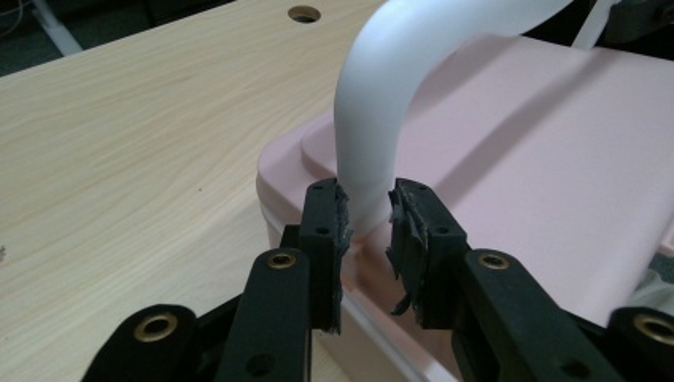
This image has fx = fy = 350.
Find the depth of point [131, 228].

29.9 cm

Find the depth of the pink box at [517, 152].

16.1 cm

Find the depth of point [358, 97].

8.0 cm

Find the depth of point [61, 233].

28.9 cm

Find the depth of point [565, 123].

17.4 cm

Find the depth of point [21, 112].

35.4 cm

